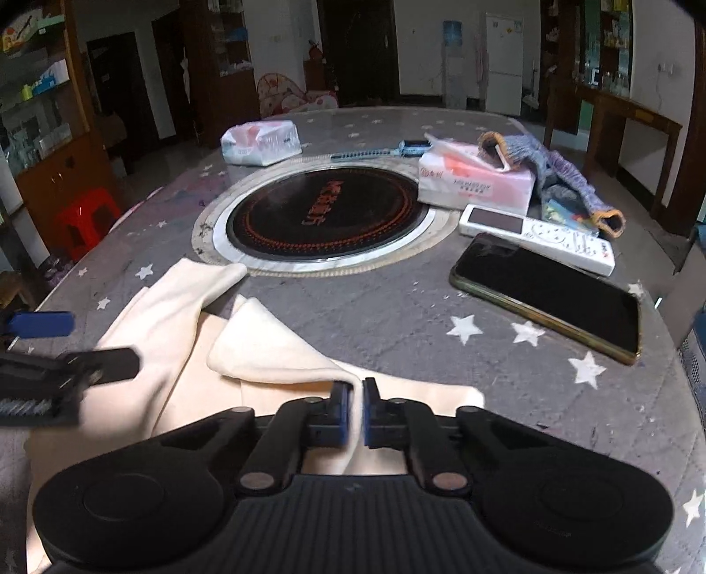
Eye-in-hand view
pixel (168, 112) minus pixel (453, 353) depth (inches) ... 128.6
pixel (153, 141) ↔ pixel (263, 288) distance (inches) ... 196.9
depth to pixel (153, 141) (inches) ... 143.4
Distance (pixel (420, 422), pixel (453, 353)) (inches) ... 4.9
viewer distance to pixel (420, 422) (inches) ... 3.2
pixel (187, 53) distance from pixel (168, 112) (inches) ... 53.3
